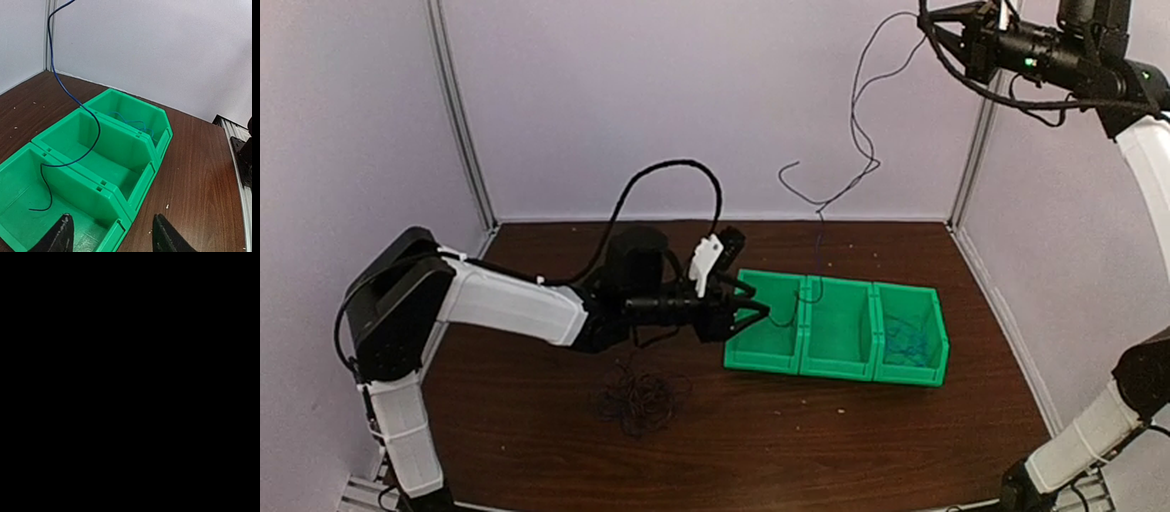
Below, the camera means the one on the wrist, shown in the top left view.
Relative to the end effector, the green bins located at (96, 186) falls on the left.
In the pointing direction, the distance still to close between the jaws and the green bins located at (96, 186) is 95 mm.
